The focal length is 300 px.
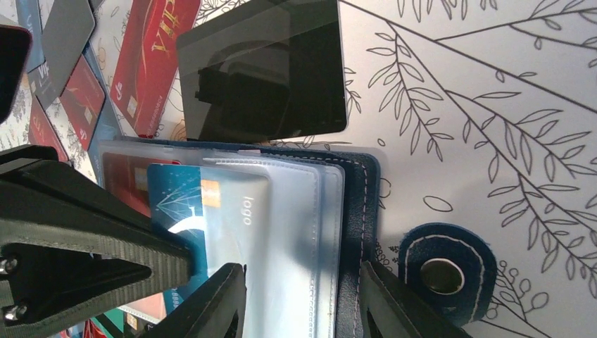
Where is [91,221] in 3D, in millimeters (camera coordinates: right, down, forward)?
(-81, 19, 117)

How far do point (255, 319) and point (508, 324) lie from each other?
0.09 m

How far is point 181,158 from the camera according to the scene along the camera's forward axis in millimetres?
132

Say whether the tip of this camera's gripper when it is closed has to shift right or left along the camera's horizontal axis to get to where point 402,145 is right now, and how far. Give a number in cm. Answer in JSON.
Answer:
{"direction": "right", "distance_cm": 2.8}

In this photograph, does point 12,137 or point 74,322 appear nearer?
point 74,322

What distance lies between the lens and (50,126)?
0.832 ft

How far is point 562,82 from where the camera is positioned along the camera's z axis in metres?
0.07

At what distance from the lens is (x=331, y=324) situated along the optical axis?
0.341ft

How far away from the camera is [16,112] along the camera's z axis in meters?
0.31

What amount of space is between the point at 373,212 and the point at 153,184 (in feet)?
0.29

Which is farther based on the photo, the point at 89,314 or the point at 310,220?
the point at 89,314

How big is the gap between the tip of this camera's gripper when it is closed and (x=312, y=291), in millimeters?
13

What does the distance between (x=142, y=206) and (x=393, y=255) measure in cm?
12.0

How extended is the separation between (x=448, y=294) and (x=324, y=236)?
4.0 cm

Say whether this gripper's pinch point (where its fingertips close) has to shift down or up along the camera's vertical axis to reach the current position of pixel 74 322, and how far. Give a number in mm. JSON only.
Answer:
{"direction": "down", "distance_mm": 28}

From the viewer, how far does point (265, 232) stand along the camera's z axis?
0.11 m

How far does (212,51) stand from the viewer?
0.426 feet

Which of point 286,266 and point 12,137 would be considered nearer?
point 286,266

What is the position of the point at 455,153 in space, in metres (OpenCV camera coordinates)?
(0.042, -0.005, 0.081)

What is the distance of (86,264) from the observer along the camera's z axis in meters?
0.14

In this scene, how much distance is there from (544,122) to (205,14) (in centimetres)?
12.9

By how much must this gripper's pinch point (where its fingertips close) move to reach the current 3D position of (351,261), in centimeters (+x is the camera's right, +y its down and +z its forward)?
(1.5, -0.4, 0.5)

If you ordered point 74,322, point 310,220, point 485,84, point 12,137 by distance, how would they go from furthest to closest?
point 12,137 → point 74,322 → point 310,220 → point 485,84

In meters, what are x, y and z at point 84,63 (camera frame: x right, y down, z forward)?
(-0.147, -0.074, 0.204)

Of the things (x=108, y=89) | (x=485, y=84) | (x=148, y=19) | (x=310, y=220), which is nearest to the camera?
(x=485, y=84)

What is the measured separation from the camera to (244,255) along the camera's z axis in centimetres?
11.9

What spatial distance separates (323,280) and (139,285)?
0.08 m
